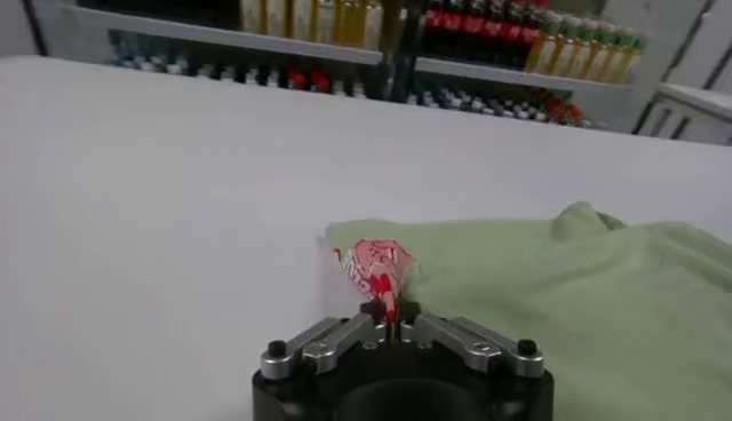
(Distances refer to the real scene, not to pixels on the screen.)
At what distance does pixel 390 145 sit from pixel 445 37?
0.958m

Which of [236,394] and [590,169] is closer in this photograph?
[236,394]

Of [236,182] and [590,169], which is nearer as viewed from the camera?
[236,182]

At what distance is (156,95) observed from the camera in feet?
1.469

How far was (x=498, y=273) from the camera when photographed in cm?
27.5

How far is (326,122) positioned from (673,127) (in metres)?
2.900

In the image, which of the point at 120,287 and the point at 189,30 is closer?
the point at 120,287

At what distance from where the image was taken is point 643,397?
0.688 ft

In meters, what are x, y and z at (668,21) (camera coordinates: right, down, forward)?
(1.057, -0.681, 1.315)

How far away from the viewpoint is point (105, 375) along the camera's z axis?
0.576ft

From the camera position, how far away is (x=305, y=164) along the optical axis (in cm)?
37.8

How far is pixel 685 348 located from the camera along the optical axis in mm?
245

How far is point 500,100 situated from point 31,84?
4.955 feet

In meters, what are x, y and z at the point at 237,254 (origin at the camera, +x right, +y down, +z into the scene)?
(-0.091, 0.028, 0.257)

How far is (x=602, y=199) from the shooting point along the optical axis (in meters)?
0.435

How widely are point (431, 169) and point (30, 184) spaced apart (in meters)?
0.354

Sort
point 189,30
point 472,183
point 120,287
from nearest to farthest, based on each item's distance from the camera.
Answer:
point 120,287 → point 472,183 → point 189,30

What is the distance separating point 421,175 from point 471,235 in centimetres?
10.9

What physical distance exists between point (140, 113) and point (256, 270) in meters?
0.274

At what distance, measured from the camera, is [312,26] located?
1.134m

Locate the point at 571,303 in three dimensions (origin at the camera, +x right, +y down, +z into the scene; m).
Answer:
(0.142, 0.063, 0.262)

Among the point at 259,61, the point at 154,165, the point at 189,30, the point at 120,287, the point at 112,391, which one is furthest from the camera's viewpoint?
the point at 259,61

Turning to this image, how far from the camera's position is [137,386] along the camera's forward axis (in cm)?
17.4
